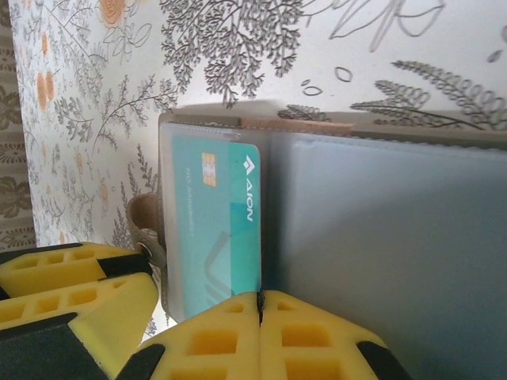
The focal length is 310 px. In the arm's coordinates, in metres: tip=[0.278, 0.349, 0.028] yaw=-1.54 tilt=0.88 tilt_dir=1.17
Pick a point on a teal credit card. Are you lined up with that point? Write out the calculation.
Teal credit card: pixel (218, 229)
Where the gripper would land if lowered straight down: (290, 293)
Offset right in the picture ≈ -0.019 m
Offset up in the picture ≈ 0.022 m
Picture right, in the arm's axes = (cos(yaw), sin(yaw)) = (cos(-1.54), sin(-1.54)) = (0.031, -1.000)
Picture up, in the arm's axes = (-sin(yaw), cos(yaw)) = (1.000, 0.031)
Move = offset right × picture right + offset up × picture up = -0.019 × (0.031, -1.000) + 0.022 × (1.000, 0.031) = (0.021, 0.020) m
Target = tip + move = (0.278, 0.349) + (0.021, 0.020) = (0.299, 0.369) m
Distance to move = √(0.021² + 0.020²) = 0.029 m
Lined up (within 0.02 m)? 0.029 ≥ 0.02, so no
